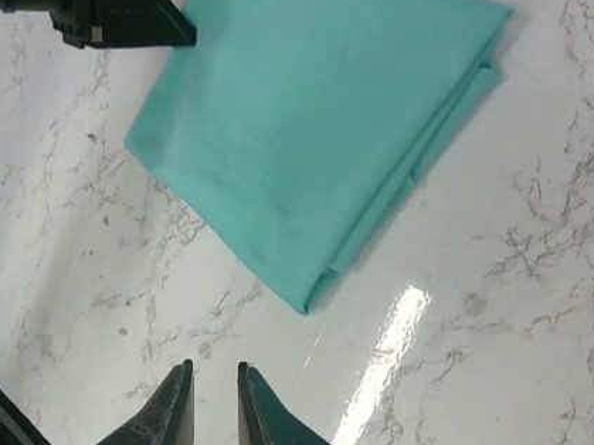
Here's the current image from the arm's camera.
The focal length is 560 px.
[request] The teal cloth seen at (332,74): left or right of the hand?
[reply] Right.
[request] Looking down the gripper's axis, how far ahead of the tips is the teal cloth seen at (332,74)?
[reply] Approx. 265 millimeters.
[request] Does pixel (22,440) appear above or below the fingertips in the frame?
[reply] Below.
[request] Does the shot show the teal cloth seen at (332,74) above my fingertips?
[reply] Yes.
